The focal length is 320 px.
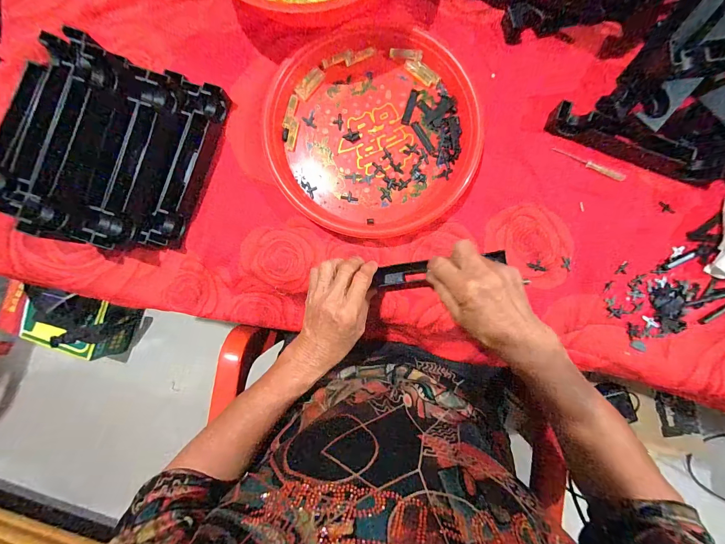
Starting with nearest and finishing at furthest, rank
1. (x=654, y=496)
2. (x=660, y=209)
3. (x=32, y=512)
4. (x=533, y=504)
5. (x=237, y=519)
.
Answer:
(x=237, y=519) → (x=533, y=504) → (x=654, y=496) → (x=660, y=209) → (x=32, y=512)

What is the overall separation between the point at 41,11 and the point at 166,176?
0.944 feet

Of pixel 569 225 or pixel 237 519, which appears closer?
pixel 237 519

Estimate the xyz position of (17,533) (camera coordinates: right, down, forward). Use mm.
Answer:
(-1192, 902, 1091)

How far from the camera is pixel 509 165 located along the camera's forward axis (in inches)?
15.49

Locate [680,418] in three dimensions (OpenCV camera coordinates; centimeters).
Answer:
(68.4, 31.5, 68.0)

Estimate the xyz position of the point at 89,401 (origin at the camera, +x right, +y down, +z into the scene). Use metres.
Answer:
(-0.988, 0.467, 1.142)

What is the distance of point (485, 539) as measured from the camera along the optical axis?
199mm

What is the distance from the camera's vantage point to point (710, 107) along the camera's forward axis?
0.353m

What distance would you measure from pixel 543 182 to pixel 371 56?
0.263 m

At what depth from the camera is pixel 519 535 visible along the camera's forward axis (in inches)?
8.10

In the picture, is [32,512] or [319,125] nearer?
[319,125]

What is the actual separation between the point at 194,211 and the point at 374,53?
29.5 centimetres

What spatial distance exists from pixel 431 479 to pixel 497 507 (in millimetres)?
47

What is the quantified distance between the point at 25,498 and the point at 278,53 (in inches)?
62.40

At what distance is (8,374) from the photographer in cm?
100.7

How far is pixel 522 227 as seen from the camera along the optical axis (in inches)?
15.24

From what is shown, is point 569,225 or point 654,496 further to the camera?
point 569,225

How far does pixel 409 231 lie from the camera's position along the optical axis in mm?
394

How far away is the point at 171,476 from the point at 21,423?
122.1cm

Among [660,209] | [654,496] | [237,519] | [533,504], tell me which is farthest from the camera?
[660,209]

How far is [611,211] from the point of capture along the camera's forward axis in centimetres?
38.9

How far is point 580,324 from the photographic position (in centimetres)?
38.1
